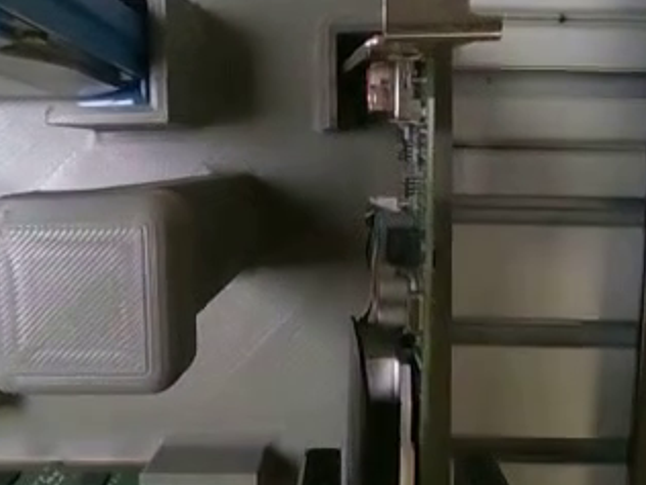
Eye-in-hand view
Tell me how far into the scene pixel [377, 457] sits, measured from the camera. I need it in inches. The camera is 7.1in from pixel [377, 457].
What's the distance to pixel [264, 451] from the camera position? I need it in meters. 0.255m or so.
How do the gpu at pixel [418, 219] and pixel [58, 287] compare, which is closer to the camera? Pixel [58, 287] is the nearer one.
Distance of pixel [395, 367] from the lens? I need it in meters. Around 0.180m.
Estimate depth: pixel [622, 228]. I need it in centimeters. That's 25.4cm.
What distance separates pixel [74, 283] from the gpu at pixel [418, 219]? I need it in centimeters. About 8.8cm, straight-line.
